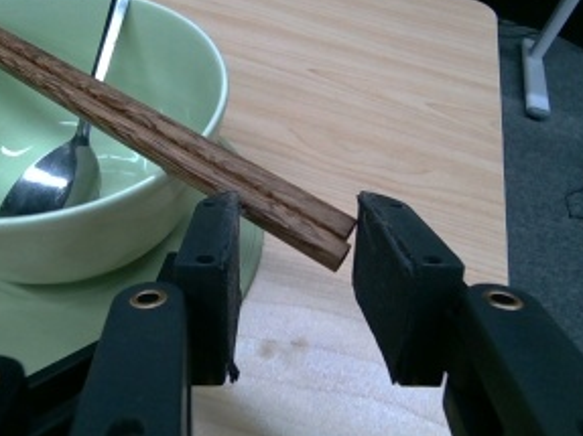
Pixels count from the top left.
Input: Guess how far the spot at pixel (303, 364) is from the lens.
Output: The camera is 16.1 centimetres from the spot at pixel (303, 364).
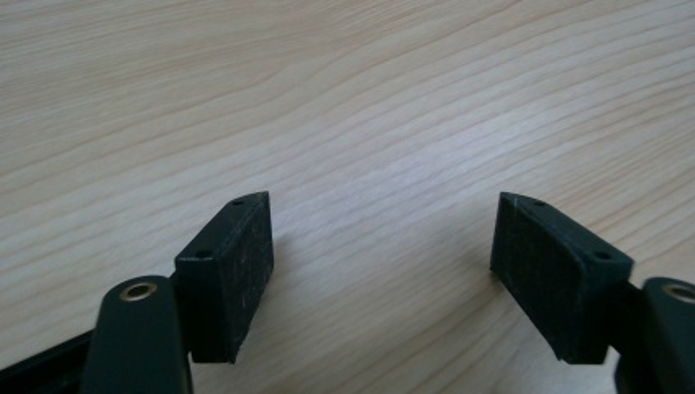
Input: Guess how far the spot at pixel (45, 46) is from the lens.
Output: The camera is 14.5 centimetres from the spot at pixel (45, 46).
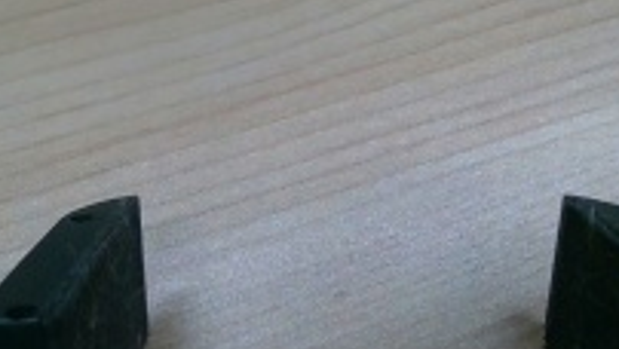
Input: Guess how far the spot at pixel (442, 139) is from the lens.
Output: The camera is 13.0 centimetres from the spot at pixel (442, 139).
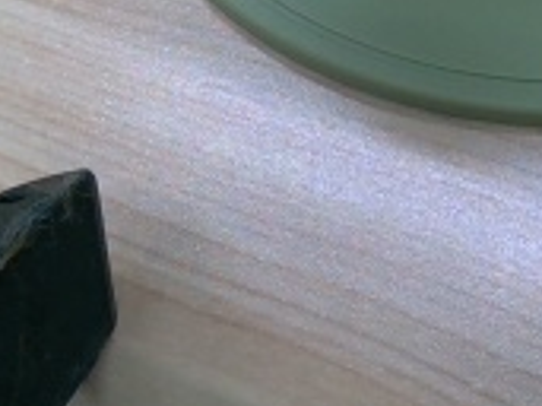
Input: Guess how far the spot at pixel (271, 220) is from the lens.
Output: The camera is 10.3 centimetres from the spot at pixel (271, 220).
